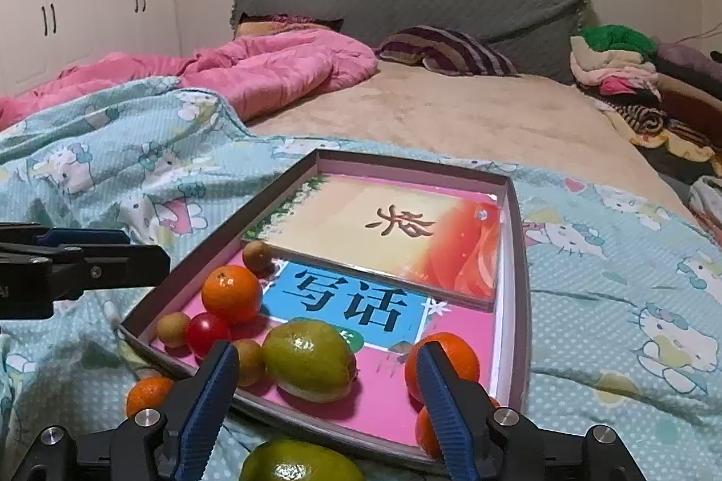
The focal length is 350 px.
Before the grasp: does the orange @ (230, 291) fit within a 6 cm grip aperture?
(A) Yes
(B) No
(A)
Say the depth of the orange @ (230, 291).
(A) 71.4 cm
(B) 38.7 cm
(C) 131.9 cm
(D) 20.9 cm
(D)
